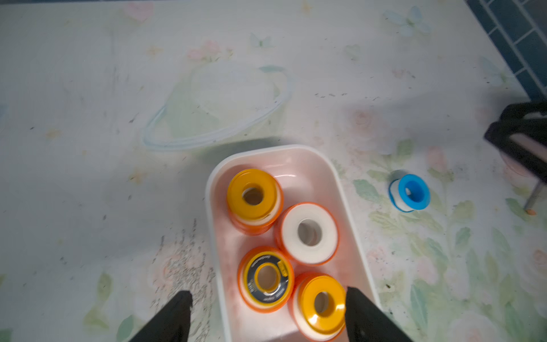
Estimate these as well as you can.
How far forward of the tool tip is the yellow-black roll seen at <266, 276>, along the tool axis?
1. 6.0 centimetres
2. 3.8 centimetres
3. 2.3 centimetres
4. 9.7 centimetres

4

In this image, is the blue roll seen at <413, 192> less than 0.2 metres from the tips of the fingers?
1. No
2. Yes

1

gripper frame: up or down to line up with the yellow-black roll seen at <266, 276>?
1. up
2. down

2

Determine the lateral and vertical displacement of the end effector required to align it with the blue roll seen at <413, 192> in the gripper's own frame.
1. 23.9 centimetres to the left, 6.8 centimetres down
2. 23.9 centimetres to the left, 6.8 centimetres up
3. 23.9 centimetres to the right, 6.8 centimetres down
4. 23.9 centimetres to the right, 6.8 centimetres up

3

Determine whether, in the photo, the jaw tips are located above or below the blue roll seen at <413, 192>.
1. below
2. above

1

